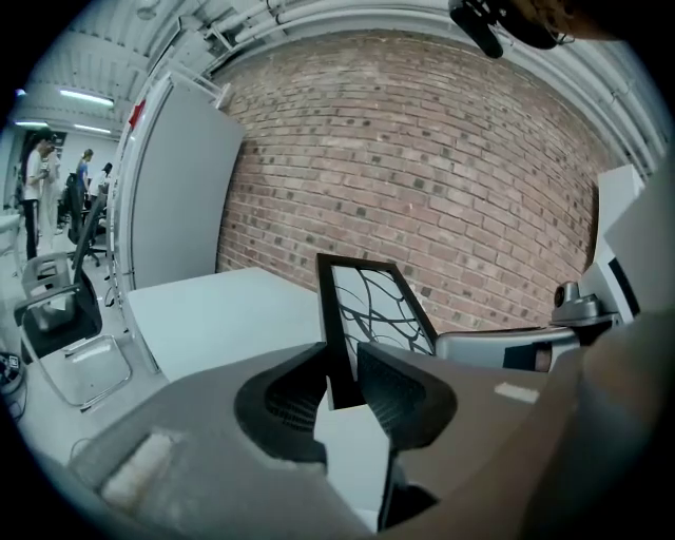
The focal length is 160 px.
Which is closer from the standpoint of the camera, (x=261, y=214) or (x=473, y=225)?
(x=473, y=225)

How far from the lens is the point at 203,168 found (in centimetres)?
55.4

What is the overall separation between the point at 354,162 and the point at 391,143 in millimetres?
177

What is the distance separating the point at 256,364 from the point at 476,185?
812 mm

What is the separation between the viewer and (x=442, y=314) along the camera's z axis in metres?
0.590

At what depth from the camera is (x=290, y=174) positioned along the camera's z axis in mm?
693

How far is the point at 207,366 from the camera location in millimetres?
221

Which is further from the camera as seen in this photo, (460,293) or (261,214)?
(261,214)

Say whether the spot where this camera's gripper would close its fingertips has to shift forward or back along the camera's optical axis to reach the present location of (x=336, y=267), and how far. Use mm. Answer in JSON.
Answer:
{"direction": "forward", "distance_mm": 46}

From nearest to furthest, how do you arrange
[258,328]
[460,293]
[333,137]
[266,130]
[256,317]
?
[258,328]
[256,317]
[460,293]
[333,137]
[266,130]

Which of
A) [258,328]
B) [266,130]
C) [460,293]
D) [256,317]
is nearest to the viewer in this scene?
[258,328]

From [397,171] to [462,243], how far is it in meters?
0.387

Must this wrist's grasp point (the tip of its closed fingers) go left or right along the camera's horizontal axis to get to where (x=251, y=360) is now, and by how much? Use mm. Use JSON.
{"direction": "left", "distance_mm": 51}

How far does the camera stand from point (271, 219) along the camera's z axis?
0.756m

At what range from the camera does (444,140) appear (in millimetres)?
486

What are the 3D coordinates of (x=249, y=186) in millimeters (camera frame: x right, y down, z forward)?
(-507, -455, 772)

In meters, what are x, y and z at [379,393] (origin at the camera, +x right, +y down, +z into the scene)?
(0.022, 0.070, 0.073)

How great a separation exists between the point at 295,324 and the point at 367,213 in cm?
49.2

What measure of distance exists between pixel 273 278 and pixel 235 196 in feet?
1.884

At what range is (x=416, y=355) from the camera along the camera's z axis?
7.1 cm

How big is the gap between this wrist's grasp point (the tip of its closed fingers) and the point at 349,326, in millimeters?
13

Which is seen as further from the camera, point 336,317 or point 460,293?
point 460,293

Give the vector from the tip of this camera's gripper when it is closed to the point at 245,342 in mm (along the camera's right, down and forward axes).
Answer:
(-228, 124, 211)

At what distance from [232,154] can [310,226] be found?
0.632m

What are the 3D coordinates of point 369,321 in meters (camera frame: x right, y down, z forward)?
(0.025, 0.046, 0.129)

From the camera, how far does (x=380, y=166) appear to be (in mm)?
580

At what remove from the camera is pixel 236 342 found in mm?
309
